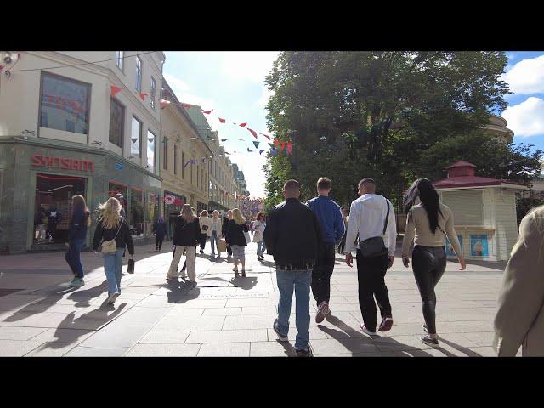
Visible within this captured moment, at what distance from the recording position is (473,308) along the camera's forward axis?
534 cm

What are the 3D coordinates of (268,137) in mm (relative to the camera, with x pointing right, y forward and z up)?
(-200, 18422, 3491)

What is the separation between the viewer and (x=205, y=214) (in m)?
13.7

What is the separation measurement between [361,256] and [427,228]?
2.65 feet

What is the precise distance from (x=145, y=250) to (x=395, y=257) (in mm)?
10627

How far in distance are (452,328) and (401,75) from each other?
17950 millimetres

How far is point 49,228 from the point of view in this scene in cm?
1393

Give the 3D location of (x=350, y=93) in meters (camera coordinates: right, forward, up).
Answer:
(4.43, 19.84, 6.25)

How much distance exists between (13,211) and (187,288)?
985 centimetres

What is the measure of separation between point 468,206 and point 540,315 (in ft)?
38.4

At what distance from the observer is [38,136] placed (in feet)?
44.4

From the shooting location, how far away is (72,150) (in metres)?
14.3

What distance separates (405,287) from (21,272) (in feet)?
29.1

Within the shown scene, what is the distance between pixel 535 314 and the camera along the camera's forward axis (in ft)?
5.38

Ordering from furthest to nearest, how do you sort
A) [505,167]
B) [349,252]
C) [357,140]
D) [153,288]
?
[357,140] > [505,167] > [153,288] > [349,252]

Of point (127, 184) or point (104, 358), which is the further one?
point (127, 184)

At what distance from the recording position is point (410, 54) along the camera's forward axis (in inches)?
834

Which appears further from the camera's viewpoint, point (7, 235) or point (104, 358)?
point (7, 235)

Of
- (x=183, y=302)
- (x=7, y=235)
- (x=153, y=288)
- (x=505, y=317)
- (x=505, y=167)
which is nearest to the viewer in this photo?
(x=505, y=317)

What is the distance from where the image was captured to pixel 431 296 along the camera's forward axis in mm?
3857

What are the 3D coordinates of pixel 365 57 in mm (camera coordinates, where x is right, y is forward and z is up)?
(4986, 18859, 7854)

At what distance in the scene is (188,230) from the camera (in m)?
7.95

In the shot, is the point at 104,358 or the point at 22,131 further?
the point at 22,131
